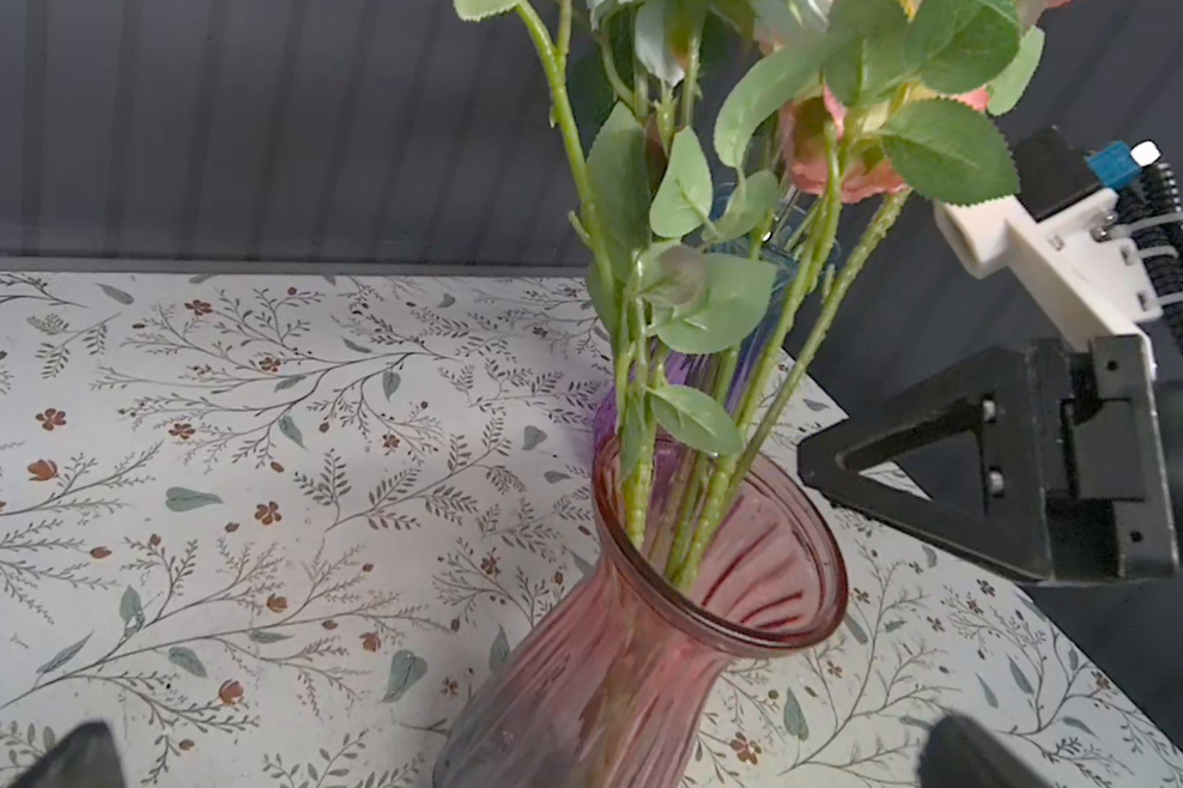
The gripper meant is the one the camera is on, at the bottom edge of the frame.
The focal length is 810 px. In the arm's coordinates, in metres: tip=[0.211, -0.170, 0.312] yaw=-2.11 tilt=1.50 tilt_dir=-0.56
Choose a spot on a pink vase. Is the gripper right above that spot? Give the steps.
Pink vase: pixel (570, 744)
Going straight down, the gripper lands: below the picture
Error right in the picture ~ 0.083 m
Error up in the picture ~ 0.126 m
Picture right, in the arm's axes = (cos(yaw), sin(yaw)) = (cos(-2.11), sin(-2.11)) = (-0.513, -0.858)
Picture up, in the arm's axes = (-sin(yaw), cos(yaw)) = (0.858, -0.513)
Move = error right * picture right + error up * picture up = 0.083 * (-0.513, -0.858) + 0.126 * (0.858, -0.513) = (0.066, -0.136) m
New position = tip + move = (0.211, -0.170) + (0.066, -0.136) = (0.277, -0.306) m
Length of the move = sqrt(0.066**2 + (-0.136)**2) = 0.151 m
Lined up (within 0.02 m)? 0.151 >= 0.02, so no
